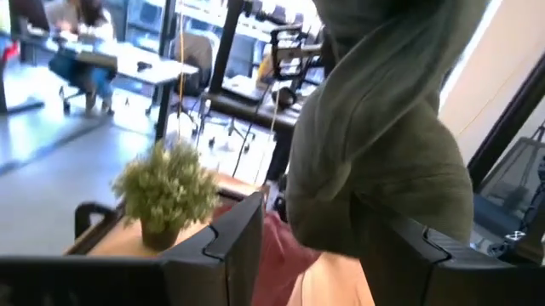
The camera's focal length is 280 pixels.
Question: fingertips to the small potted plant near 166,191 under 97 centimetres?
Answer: yes

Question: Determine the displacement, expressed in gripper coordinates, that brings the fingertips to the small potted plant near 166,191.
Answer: left by 19.0 centimetres / down by 15.4 centimetres / forward by 30.8 centimetres

